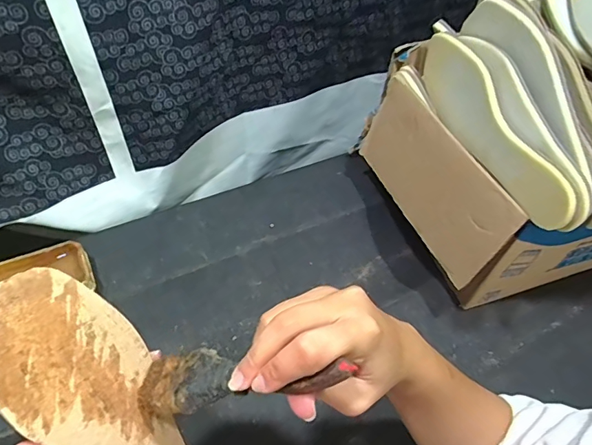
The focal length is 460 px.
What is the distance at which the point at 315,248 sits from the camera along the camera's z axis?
602 millimetres

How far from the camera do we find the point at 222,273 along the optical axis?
56.4 cm

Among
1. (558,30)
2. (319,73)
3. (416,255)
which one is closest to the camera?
(558,30)

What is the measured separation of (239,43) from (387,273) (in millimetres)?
400

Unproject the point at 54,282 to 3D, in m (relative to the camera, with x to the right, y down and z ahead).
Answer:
(-0.146, 0.036, 0.275)

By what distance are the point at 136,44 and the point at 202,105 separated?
14.7 centimetres

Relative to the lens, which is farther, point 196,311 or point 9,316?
point 196,311

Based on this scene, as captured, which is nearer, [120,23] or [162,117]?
[120,23]

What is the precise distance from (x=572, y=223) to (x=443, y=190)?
139 mm

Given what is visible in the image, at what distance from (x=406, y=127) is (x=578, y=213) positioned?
214mm

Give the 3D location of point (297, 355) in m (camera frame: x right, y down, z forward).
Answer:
(0.000, 0.063, 0.218)

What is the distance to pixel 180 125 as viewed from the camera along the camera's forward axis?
0.667 meters

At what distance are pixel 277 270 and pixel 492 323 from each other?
0.265 metres

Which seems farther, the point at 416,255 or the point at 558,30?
the point at 416,255

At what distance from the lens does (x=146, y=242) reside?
566 millimetres

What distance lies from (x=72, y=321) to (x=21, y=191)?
1.311 ft

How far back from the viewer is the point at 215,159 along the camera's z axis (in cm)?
80.0

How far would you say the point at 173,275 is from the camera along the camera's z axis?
0.548m

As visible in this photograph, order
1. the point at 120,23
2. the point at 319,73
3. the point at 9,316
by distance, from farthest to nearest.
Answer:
the point at 319,73 > the point at 120,23 > the point at 9,316

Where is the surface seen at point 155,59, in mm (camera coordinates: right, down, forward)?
(-180, -208, 586)

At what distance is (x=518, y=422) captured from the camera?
37.0cm

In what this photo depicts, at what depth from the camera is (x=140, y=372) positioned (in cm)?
30.3

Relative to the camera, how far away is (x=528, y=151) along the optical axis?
40.9cm
